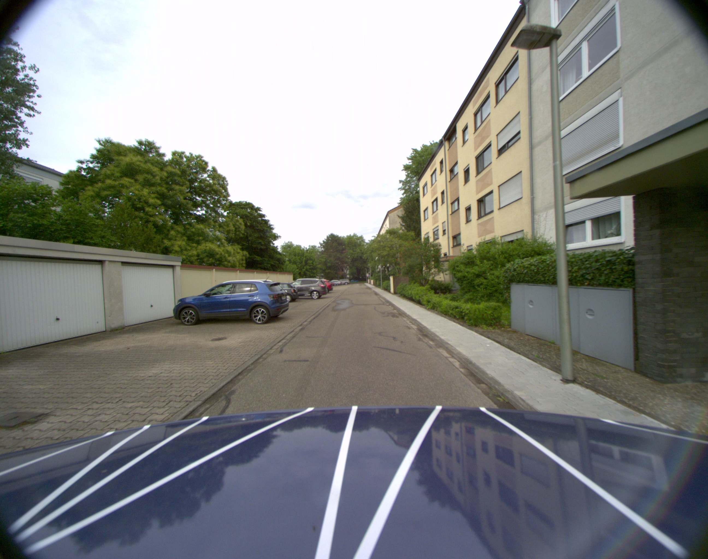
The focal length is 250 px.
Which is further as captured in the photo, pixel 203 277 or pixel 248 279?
pixel 248 279

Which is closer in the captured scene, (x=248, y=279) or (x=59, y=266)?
(x=59, y=266)

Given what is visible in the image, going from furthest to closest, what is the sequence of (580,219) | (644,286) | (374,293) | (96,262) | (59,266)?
(374,293)
(580,219)
(96,262)
(59,266)
(644,286)

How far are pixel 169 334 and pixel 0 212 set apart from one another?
9348 millimetres

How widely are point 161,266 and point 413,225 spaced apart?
30.4m

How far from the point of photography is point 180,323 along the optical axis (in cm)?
881

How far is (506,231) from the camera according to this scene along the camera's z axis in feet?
41.9

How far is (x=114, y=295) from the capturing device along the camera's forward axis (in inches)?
322

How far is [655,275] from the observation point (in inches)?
111

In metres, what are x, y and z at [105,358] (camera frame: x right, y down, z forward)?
(-5.78, 1.75, 5.75)

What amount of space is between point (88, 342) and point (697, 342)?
12.6m

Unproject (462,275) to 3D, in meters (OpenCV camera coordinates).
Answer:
(4.07, -0.24, 9.43)

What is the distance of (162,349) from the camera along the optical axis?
6.42 m

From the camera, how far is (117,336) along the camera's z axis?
7913mm

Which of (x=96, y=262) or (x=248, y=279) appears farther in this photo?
(x=248, y=279)

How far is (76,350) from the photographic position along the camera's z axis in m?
6.34

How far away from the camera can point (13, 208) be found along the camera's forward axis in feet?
32.3

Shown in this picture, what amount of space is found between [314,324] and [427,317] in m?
4.30

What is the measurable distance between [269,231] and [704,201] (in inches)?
1275

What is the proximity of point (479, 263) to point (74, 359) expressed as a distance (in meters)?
11.8

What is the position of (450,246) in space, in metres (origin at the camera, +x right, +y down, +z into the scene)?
(7.89, -2.96, 20.69)

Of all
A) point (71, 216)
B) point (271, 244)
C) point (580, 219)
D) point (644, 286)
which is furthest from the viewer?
point (271, 244)

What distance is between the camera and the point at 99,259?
7.72 metres
